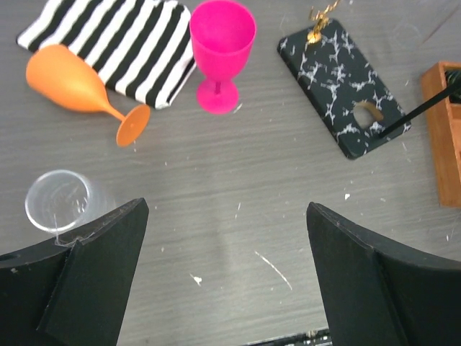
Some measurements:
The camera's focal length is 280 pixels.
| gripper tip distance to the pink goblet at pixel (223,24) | 318 mm |
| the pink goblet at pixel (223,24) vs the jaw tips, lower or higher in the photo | higher |
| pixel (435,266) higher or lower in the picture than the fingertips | lower |
